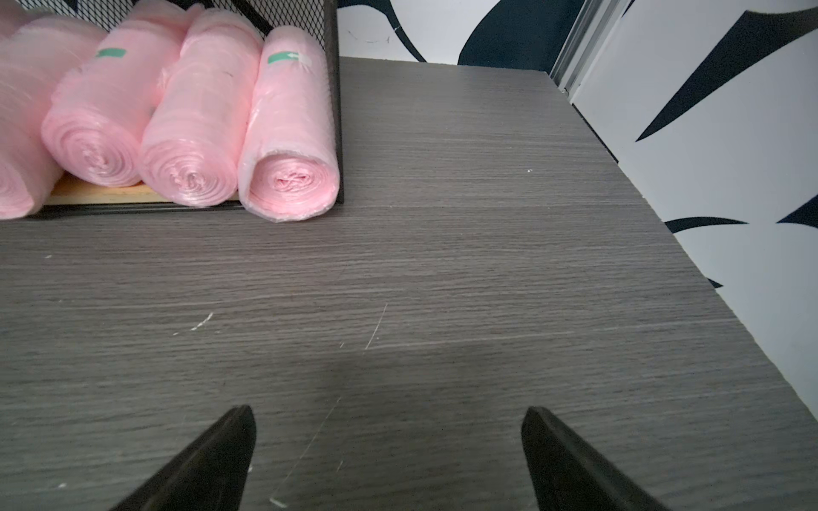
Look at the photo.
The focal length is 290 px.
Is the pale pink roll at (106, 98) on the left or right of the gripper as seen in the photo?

Left, as far as I can tell.

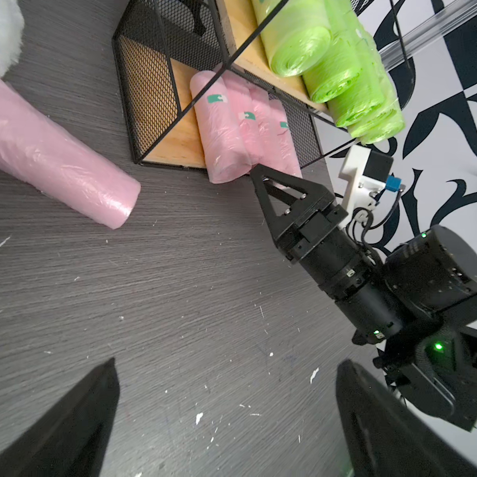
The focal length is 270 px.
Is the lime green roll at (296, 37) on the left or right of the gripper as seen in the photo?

Right, as far as I can tell.

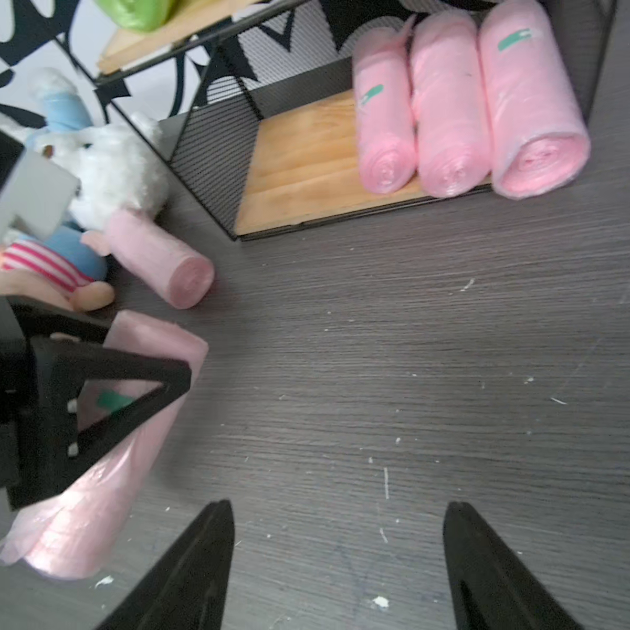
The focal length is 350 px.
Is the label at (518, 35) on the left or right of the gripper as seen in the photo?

Right, as far as I can tell.

